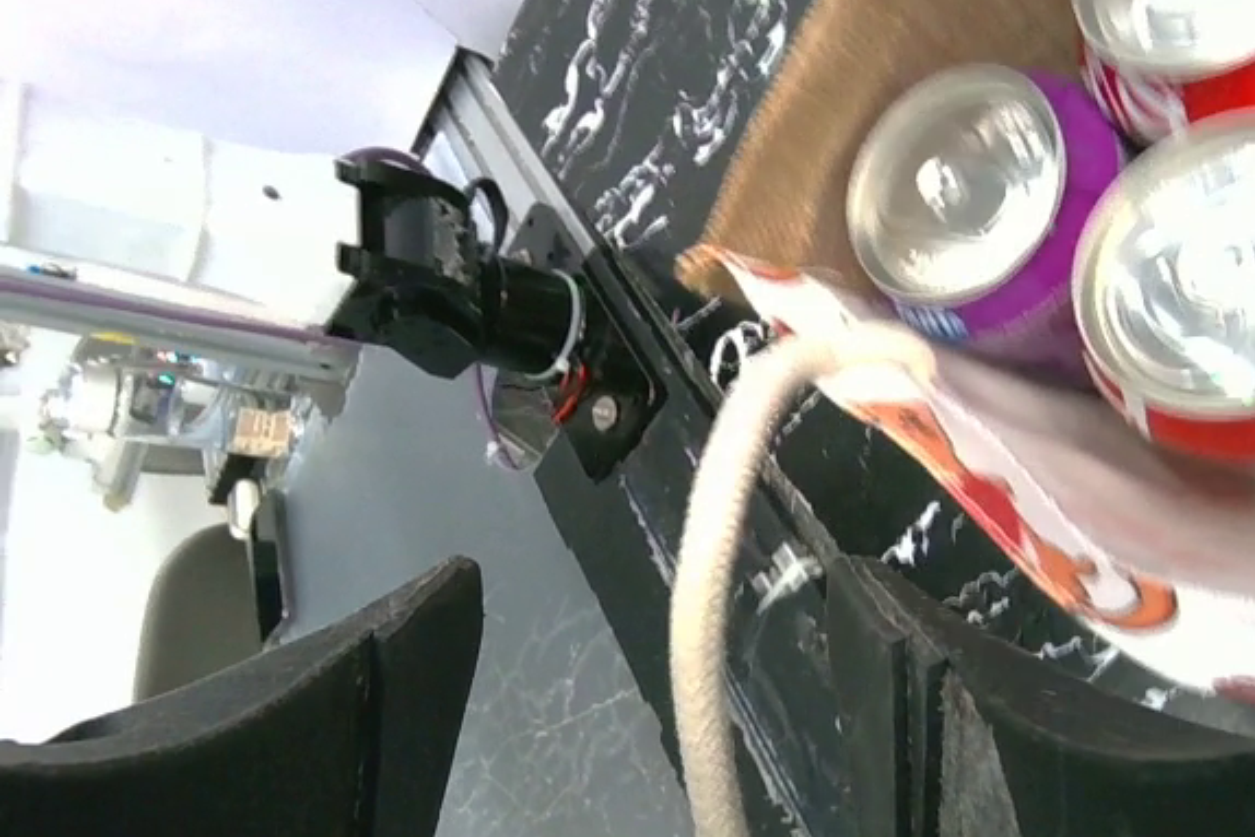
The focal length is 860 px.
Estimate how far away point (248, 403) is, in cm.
82.1
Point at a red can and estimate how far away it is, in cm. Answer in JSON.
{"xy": [1247, 272], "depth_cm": 14.9}
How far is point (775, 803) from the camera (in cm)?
35.4
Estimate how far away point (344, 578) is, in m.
0.723
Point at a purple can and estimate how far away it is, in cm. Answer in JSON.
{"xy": [974, 184], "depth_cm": 18.7}
